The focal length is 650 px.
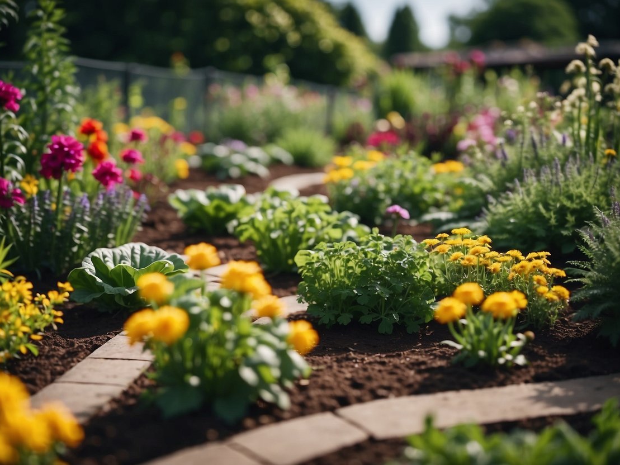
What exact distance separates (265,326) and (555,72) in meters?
19.3

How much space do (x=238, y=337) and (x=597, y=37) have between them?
46990 millimetres

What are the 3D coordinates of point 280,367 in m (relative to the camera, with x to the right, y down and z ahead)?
(-0.11, 0.51, 2.46)

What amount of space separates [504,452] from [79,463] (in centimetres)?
138

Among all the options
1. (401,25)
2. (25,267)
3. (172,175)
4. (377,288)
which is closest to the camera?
(377,288)

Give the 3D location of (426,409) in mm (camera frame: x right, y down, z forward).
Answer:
(465, 704, 2576)

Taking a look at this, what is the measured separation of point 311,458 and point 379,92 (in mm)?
12663

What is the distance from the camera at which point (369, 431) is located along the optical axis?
2.38m

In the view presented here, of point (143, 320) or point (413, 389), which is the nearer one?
point (143, 320)

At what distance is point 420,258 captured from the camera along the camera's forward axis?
144 inches

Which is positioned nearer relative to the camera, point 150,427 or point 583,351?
point 150,427

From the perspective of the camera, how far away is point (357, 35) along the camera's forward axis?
42.2 m

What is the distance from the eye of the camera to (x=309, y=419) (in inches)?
96.7

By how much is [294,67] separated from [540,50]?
13680 mm

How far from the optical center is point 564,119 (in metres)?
6.72

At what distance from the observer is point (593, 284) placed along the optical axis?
129 inches

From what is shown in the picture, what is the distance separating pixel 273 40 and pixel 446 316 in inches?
712

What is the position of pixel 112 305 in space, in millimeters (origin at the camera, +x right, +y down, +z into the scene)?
(-1187, 437, 3852)

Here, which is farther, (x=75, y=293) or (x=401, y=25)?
(x=401, y=25)

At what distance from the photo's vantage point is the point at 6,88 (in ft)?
13.4

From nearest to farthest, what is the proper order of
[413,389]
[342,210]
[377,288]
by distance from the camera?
[413,389], [377,288], [342,210]

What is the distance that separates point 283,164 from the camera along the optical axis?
1036 cm

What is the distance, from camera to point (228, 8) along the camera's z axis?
1942cm
